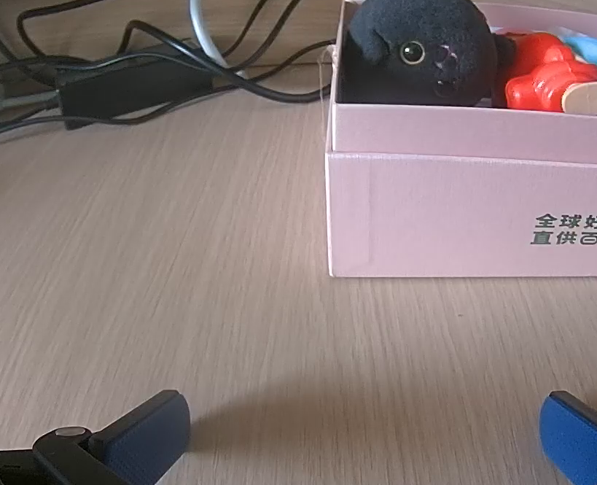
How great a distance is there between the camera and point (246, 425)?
0.155 meters

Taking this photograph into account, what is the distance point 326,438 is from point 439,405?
0.036 meters

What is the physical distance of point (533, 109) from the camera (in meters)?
0.211

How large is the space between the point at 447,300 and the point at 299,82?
23.9cm

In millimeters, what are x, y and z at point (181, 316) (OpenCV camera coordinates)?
(-43, 27, 196)

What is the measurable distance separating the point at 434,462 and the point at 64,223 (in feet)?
0.675

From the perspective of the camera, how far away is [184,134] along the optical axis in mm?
327

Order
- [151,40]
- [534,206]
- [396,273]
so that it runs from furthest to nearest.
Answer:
1. [151,40]
2. [396,273]
3. [534,206]

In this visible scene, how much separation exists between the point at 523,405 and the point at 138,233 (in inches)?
6.98

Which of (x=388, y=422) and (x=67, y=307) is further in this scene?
(x=67, y=307)

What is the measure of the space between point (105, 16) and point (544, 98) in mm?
351

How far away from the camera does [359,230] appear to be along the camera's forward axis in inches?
7.66

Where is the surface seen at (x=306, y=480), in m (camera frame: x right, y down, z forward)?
(0.001, 0.064, 0.138)

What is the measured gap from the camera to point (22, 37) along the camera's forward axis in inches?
15.04

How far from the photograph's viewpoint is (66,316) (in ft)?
0.654

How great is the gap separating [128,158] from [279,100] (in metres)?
0.107

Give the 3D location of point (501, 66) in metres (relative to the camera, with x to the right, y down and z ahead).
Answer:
(0.090, -0.082, 0.227)

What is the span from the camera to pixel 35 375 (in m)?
0.175

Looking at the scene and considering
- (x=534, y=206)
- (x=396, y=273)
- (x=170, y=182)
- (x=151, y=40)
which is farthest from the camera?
(x=151, y=40)

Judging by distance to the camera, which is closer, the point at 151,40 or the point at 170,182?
the point at 170,182

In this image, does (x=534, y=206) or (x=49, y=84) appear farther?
(x=49, y=84)

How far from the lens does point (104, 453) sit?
93 mm

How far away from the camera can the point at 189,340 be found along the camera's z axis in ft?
0.607
